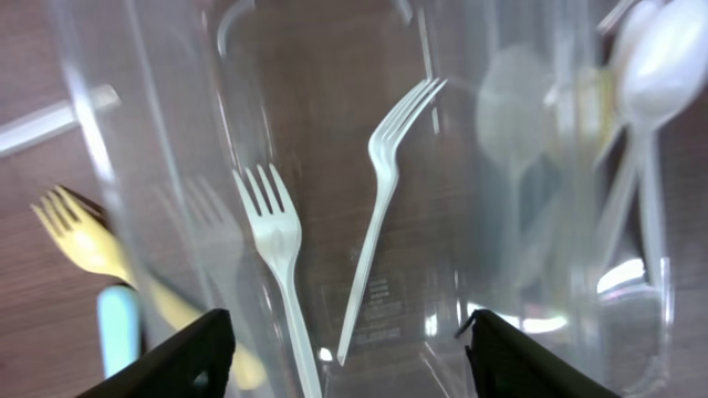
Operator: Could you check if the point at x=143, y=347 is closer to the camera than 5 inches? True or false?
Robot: False
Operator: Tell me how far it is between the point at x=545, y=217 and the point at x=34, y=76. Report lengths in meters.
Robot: 0.29 meters
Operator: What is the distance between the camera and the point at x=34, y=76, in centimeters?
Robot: 18 centimeters
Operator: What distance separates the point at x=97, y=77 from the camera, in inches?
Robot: 7 inches
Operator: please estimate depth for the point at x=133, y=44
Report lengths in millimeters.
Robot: 182 millimeters
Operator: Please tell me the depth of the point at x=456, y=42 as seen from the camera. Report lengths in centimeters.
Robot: 19 centimeters
